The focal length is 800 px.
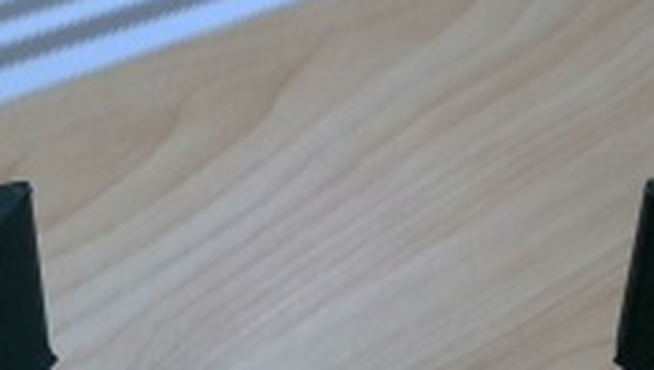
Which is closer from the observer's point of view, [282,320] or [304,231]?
[282,320]

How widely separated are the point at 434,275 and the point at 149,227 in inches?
2.91

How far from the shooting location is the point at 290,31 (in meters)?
0.274

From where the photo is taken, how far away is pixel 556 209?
8.99 inches

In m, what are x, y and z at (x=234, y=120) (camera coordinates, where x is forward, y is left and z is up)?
(0.238, 0.028, 0.019)

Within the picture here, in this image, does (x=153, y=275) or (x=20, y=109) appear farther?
(x=20, y=109)

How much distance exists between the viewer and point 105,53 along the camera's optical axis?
25.4 cm

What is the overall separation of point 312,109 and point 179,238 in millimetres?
65

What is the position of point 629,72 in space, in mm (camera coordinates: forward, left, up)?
(280, -102, 37)

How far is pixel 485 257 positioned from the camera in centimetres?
21.1

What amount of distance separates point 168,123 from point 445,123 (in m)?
0.083

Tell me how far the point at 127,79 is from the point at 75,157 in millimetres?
37

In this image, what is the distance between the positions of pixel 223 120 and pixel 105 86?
38 mm

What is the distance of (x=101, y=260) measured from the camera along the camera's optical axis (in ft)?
0.639

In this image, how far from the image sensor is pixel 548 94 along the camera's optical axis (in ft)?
0.871

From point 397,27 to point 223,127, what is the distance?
8.1cm

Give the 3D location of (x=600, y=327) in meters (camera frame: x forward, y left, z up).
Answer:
(0.199, -0.067, -0.035)

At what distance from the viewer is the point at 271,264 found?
0.659 ft

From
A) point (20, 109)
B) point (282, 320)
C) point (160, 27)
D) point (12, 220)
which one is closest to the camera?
point (12, 220)

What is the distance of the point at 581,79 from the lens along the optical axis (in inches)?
10.81

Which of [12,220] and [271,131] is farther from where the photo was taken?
[271,131]

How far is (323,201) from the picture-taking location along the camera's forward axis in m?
0.219

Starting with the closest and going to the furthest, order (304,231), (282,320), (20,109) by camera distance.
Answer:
(282,320) < (304,231) < (20,109)
